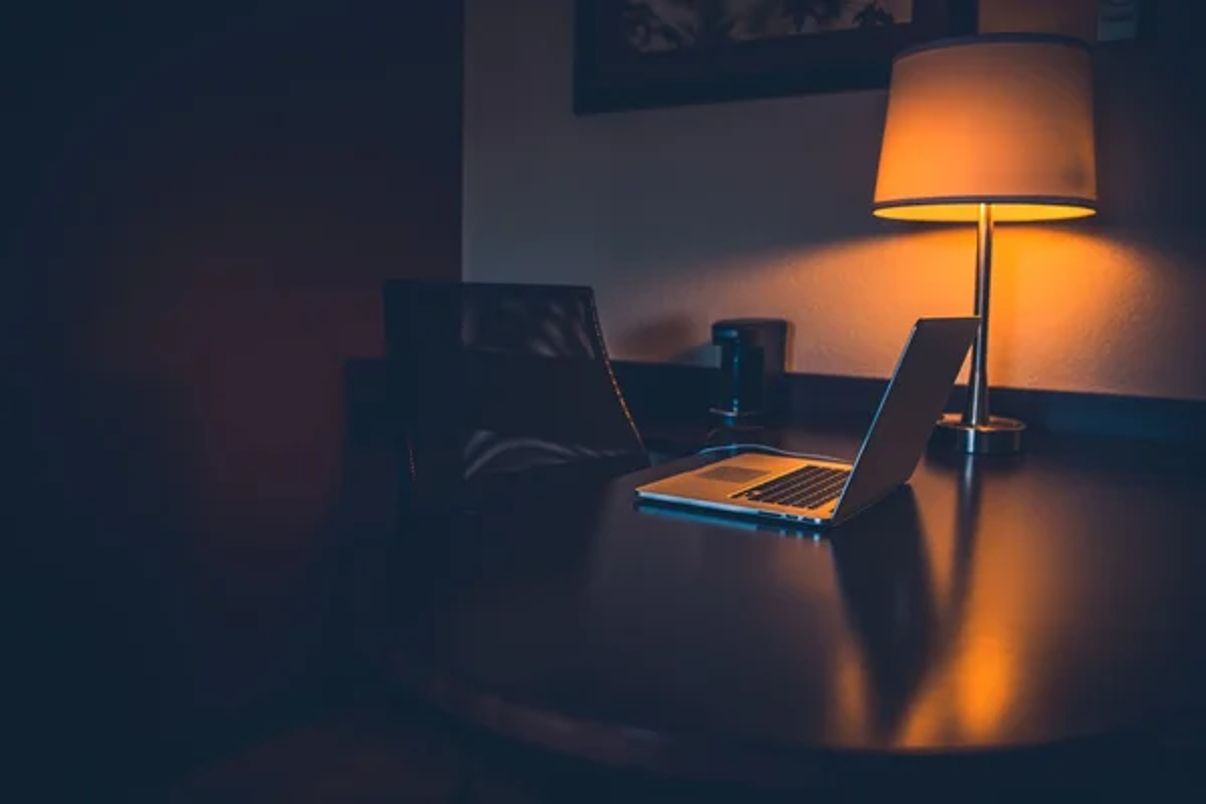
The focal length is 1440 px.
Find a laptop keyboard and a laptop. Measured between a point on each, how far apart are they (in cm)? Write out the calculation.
Laptop keyboard: pixel (800, 487), depth ≈ 187.5 cm
Laptop: pixel (831, 475), depth ≈ 196.9 cm
Gap across the image ≈ 5.5 cm
Depth gap = 196.9 − 187.5 = 9.4 cm
Straight-line distance = √(gap across the image² + depth gap²) = √(5.5² + 9.4²) = 10.9 cm
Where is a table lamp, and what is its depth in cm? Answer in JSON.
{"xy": [987, 167], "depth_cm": 219.4}
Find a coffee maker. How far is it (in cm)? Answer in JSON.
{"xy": [750, 370], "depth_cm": 266.1}
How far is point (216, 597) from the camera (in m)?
2.777
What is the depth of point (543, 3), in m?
3.191
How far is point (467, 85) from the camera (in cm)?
334.6
